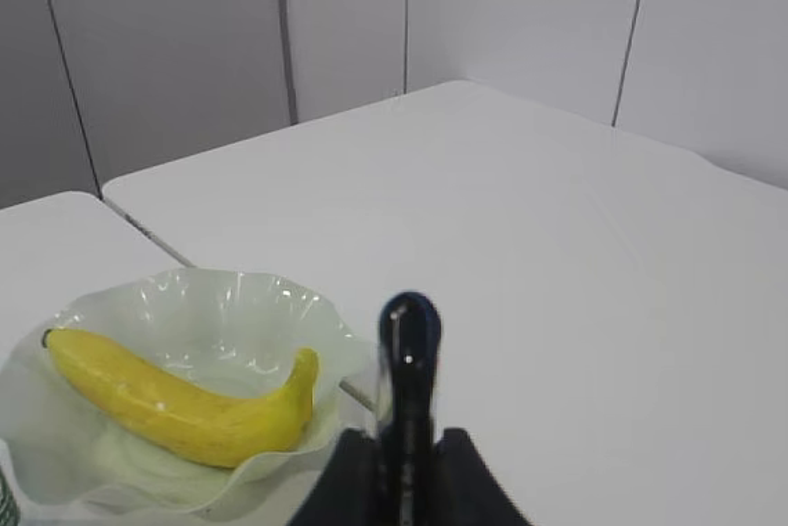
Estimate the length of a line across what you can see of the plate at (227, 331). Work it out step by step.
Real size ≈ 21.3 cm
Edges: (17, 476), (330, 302)
Size in the image = √((330 - 17)² + (476 - 302)²) = 358 px
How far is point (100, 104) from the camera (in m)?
1.280
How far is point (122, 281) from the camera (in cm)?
59.4
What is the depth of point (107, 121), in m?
1.301
